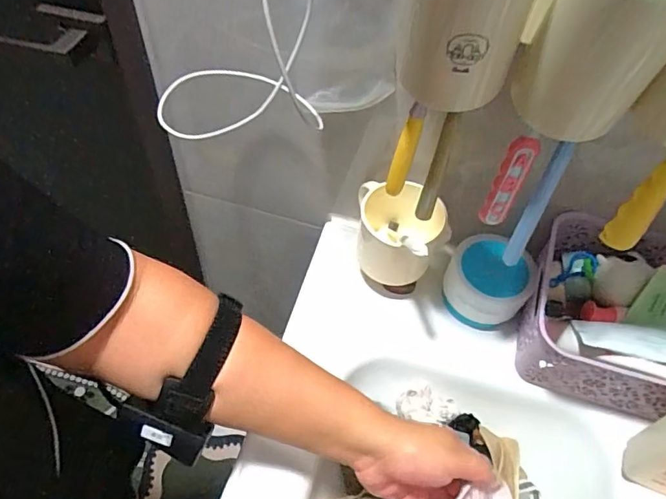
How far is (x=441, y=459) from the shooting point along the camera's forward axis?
352 mm

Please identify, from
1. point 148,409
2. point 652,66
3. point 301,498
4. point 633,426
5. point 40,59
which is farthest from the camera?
point 40,59

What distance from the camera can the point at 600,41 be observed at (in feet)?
0.841

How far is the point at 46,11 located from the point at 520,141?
494mm

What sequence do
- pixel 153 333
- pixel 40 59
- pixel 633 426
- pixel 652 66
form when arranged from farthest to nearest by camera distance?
pixel 40 59
pixel 633 426
pixel 153 333
pixel 652 66

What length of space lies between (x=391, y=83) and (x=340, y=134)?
0.091 metres

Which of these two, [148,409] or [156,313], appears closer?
[156,313]

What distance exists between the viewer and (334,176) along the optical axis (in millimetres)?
578

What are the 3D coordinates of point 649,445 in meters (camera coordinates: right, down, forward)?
(0.284, 0.177, 0.437)

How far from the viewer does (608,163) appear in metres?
0.610

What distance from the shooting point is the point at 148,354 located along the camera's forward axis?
1.048 ft

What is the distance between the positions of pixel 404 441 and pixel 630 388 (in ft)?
0.801

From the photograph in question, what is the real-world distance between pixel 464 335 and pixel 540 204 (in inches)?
8.89

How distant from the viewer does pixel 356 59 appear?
0.433 m

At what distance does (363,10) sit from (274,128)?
17.2 cm

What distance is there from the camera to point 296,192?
0.615 metres

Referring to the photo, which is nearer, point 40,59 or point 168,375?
point 168,375

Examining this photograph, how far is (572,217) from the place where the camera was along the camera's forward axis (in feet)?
1.672

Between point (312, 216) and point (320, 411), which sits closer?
point (320, 411)

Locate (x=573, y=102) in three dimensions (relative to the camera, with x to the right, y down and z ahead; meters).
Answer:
(0.136, -0.083, 0.284)

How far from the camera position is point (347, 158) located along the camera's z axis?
0.549 meters

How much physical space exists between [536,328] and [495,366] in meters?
0.082

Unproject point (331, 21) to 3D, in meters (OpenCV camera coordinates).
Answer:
(-0.001, -0.183, 0.406)
